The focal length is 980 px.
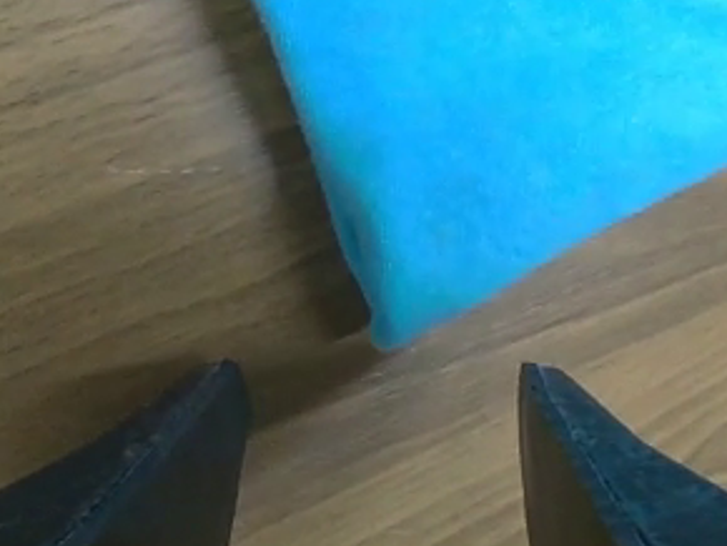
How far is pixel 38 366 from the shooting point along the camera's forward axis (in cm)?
14.2

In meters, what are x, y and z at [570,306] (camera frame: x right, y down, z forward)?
(0.038, 0.006, 0.178)

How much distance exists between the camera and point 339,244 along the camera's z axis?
15.4 cm

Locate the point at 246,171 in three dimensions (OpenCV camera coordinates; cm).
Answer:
(-1.7, -1.5, 14.6)

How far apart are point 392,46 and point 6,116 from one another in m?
0.052

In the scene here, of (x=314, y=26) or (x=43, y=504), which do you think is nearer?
(x=43, y=504)

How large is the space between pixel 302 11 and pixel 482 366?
0.075 m

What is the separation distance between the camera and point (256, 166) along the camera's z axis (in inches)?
5.75

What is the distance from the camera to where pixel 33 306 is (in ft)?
0.457

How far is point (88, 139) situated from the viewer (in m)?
0.135

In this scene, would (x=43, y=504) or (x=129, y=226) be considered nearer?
(x=43, y=504)

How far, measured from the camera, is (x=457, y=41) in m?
0.138

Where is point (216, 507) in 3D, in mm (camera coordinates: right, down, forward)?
(-21, 33, 141)

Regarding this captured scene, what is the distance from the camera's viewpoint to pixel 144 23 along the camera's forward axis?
133 millimetres

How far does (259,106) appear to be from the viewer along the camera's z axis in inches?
5.64

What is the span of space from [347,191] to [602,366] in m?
0.075

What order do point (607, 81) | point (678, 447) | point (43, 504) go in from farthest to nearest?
1. point (678, 447)
2. point (607, 81)
3. point (43, 504)

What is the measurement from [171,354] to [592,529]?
0.076 meters

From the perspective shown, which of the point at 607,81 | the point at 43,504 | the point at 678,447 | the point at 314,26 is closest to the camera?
the point at 43,504

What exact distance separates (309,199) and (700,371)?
0.314ft

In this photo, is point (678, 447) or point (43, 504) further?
point (678, 447)

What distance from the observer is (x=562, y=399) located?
124mm
